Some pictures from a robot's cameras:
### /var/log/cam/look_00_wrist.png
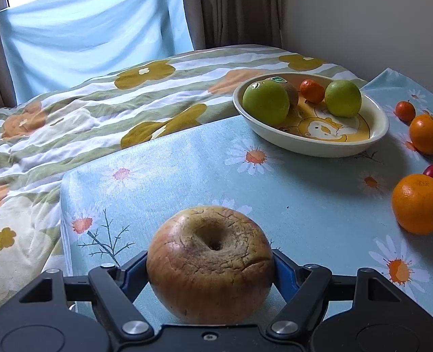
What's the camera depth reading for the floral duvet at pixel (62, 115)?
around 32.8 inches
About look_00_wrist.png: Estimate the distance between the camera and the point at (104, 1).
around 42.8 inches
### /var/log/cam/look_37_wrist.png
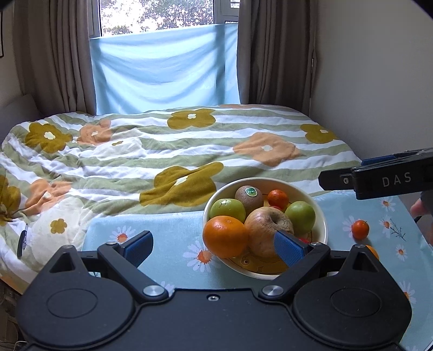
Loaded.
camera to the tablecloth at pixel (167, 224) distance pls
around 13.4 inches
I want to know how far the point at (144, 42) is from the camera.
around 43.9 inches
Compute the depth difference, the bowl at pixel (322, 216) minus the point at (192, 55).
around -37.2 inches
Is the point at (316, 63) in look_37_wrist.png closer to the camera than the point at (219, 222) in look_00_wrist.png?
no
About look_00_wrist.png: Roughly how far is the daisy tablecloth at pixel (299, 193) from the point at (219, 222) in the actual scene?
around 4.9 inches
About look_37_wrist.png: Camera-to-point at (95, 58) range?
around 42.6 inches
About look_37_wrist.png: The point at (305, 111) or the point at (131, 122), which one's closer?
the point at (131, 122)
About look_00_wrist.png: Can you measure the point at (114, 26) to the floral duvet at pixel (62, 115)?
around 29.2 inches
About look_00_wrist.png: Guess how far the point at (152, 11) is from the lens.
around 49.2 inches
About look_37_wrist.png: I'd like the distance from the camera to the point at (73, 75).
around 40.0 inches
